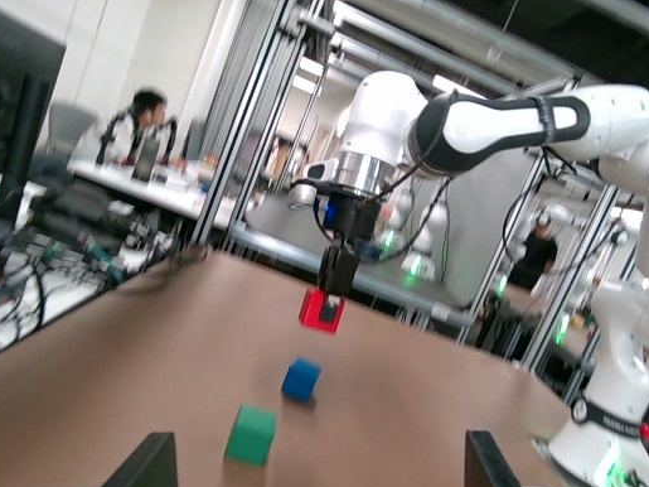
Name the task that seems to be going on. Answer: Robot arm handling coloured blocks
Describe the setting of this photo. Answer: It looks like a robotics lab or workshop with a brown tabletop, metal framing and desks in the background.
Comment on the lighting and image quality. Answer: The scene is brightly lit from overhead, and the image is tilted and slightly soft.
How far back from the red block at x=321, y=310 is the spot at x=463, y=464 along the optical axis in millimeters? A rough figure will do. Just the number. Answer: 154
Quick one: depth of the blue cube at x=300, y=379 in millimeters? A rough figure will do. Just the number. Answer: 840
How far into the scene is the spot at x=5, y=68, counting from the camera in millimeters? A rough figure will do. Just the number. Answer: 1015
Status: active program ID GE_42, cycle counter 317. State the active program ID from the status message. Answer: The active program ID is GE_42.
